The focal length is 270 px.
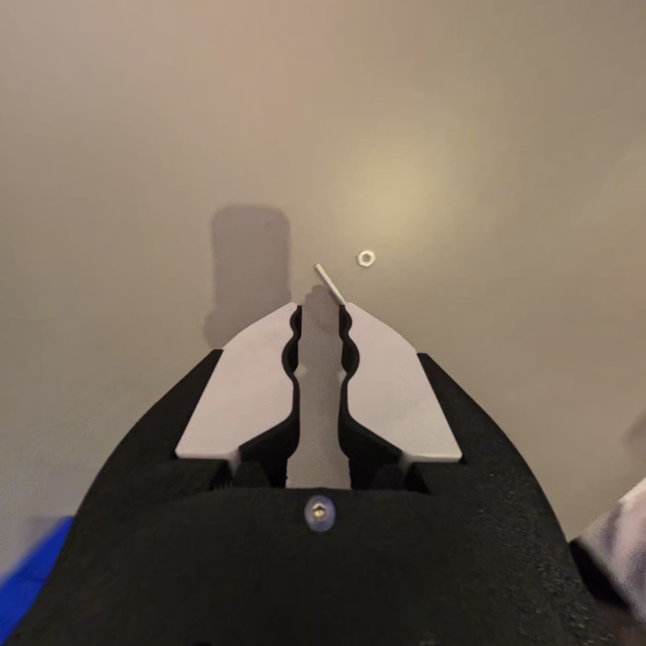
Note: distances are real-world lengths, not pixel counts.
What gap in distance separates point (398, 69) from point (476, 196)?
0.08m

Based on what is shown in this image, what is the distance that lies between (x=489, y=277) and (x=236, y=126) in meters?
0.19

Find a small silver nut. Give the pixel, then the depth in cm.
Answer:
(366, 258), 18.3 cm

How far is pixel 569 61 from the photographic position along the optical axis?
0.15m

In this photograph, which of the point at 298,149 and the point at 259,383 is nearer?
the point at 259,383

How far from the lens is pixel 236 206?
17.1 cm

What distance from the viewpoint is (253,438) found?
0.07 m

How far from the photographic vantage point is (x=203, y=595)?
0.131 ft

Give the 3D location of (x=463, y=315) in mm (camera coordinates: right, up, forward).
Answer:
(101, 5, 196)

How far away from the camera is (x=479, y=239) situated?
6.99 inches

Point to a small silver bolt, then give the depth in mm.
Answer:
[330,284], 184 mm

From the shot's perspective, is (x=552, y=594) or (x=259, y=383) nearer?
(x=552, y=594)

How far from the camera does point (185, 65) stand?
0.15 metres

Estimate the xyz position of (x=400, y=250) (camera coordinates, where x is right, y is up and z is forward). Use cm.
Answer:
(5.2, 4.8, 18.0)

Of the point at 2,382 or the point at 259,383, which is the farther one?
the point at 2,382

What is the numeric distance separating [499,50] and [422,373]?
0.597 feet

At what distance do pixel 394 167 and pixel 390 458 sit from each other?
0.16 meters

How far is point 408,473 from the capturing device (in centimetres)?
6.3

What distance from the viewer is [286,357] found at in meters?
0.09
